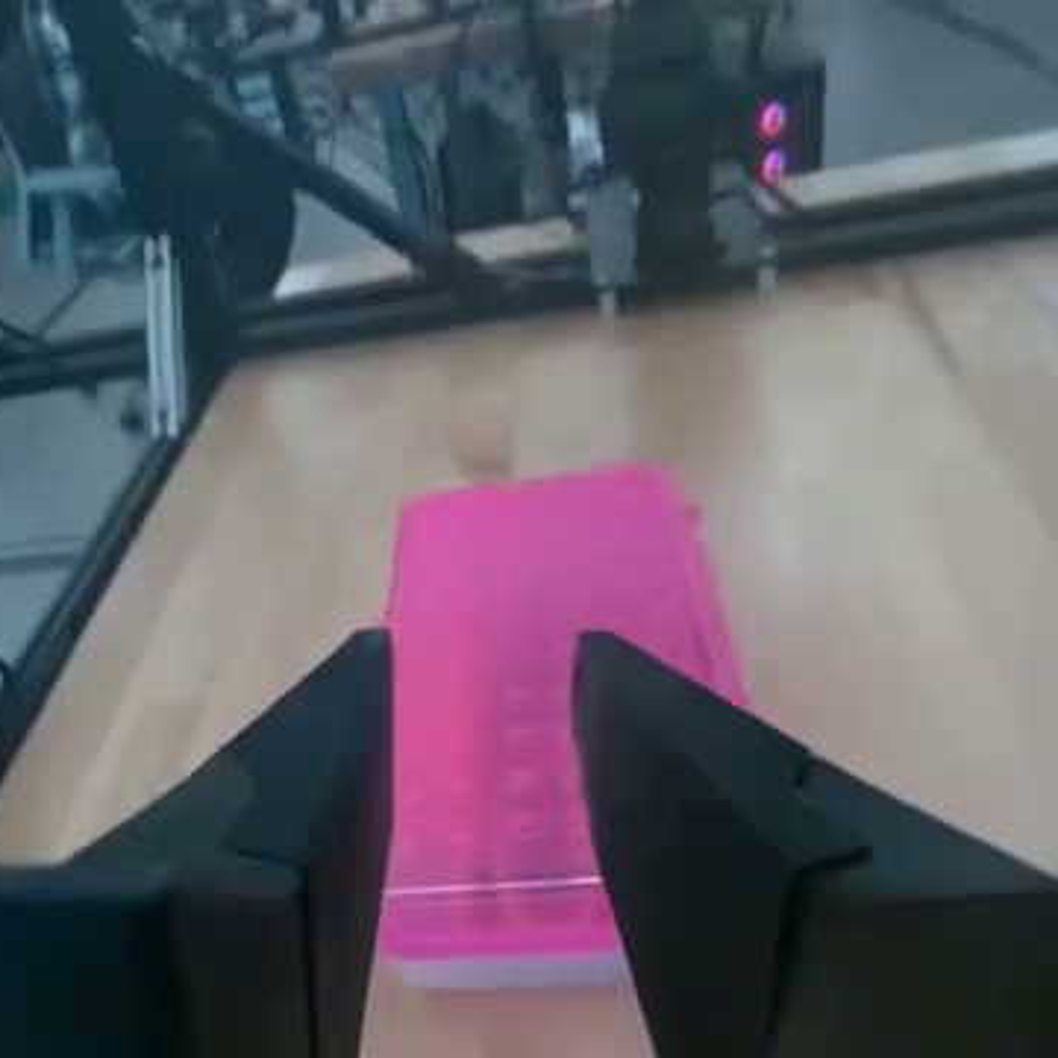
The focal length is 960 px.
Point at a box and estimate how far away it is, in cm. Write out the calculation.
Pixel: (551, 559)
Opposite edges: (559, 985), (569, 474)
Apparent size = sqrt((569 - 559)^2 + (985 - 474)^2) = 511 px
Real size ≈ 20.0 cm
Depth = focal length * real size / apparent size = 960 * 20.0 / 511 = 37.6 cm
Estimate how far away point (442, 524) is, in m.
0.406
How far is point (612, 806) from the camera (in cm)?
9.5
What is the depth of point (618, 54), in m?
0.599
